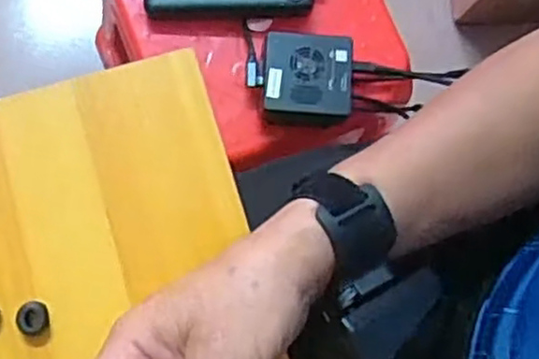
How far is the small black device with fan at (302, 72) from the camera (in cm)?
64.7
